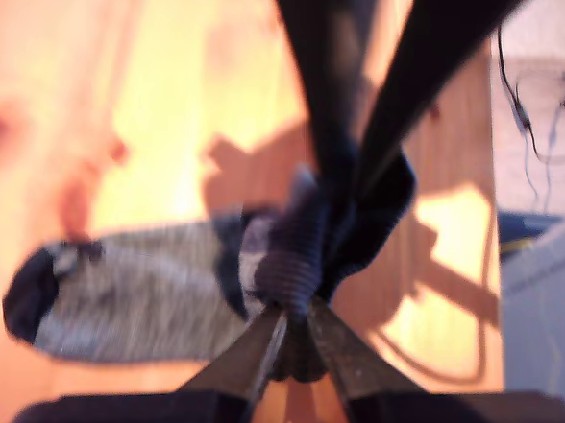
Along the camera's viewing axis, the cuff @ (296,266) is 5 in out.
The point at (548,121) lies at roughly 45 in from the camera.
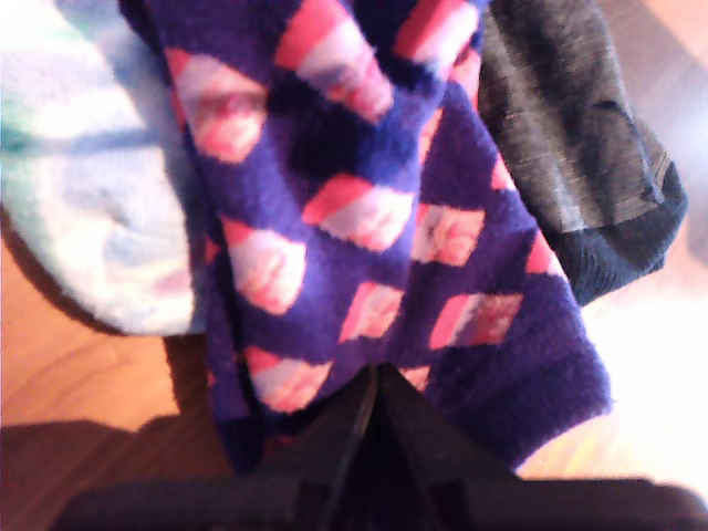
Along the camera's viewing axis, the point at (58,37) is 4 in out.
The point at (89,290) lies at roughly 4 in from the camera.
